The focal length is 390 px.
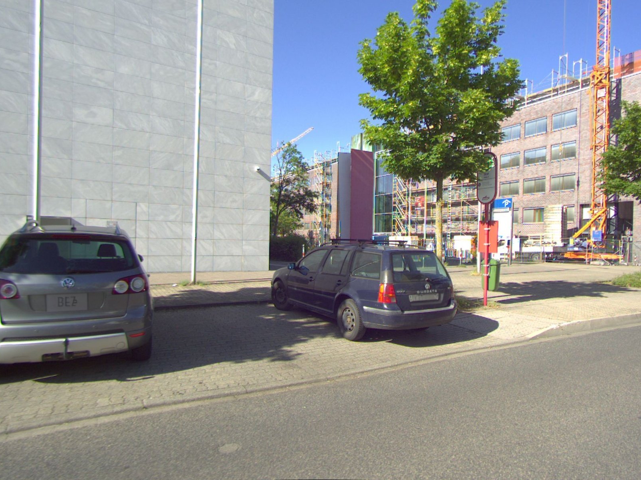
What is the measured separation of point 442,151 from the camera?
27.2 feet

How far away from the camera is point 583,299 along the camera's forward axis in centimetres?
1011

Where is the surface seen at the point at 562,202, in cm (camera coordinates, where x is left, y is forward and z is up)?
(-2503, 4073, 373)

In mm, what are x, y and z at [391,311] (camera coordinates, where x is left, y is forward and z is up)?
(-1023, 5694, -990)

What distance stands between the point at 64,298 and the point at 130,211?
10296mm

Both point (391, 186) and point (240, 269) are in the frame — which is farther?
point (391, 186)

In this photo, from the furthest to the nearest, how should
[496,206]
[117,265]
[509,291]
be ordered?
[496,206]
[509,291]
[117,265]

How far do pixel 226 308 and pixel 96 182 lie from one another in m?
8.31

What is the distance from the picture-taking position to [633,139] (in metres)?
14.7

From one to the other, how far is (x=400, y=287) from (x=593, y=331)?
4.08 meters

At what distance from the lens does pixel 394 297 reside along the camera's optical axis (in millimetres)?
5674

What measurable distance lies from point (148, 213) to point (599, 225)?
133 ft

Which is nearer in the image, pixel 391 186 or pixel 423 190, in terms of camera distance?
pixel 423 190

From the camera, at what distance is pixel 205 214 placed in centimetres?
1491

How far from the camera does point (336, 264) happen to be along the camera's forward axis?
7149 millimetres

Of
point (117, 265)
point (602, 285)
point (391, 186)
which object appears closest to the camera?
point (117, 265)

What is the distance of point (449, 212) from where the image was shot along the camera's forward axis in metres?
52.1

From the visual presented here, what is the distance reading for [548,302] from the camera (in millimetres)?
9362

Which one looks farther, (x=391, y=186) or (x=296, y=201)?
(x=391, y=186)

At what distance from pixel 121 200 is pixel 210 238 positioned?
3.27 m

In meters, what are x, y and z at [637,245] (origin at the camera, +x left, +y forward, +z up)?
(-26.86, 33.30, -0.46)

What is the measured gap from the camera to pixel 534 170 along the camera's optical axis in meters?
43.3

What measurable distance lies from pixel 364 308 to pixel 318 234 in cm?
6556
